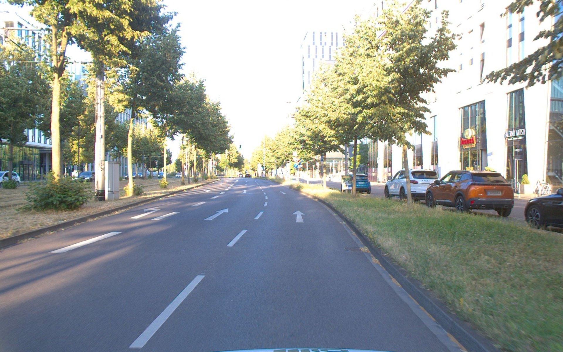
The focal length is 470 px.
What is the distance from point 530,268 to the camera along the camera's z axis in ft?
23.5

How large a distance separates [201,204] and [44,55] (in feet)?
30.0

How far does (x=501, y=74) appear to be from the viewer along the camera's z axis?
303 inches

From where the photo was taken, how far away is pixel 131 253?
29.8 ft

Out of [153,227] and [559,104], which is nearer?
[153,227]

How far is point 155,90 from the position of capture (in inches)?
1016

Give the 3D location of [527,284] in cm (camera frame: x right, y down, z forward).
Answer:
(314, 139, 618)

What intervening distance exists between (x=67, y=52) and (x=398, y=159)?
48.9 metres

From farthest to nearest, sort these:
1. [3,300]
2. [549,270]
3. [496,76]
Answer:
[496,76], [549,270], [3,300]

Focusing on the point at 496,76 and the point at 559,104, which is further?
the point at 559,104

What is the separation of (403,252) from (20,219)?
1038 cm

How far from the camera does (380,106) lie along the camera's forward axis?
15426 mm

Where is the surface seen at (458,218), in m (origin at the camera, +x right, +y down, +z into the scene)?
(4.67, 1.17, 12.82)

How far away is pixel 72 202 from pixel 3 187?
27874 millimetres

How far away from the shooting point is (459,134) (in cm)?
4285

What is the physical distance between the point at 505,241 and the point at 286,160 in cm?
6541

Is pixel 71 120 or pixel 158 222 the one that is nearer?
pixel 158 222

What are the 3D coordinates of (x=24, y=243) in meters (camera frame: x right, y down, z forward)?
(-5.38, 1.38, 9.74)

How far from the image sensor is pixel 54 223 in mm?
11979

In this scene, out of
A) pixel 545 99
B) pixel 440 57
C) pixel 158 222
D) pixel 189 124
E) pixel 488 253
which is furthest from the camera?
pixel 189 124

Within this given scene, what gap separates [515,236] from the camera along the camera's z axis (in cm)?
995

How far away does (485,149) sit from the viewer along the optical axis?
38.8 meters

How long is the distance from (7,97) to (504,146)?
3650 centimetres
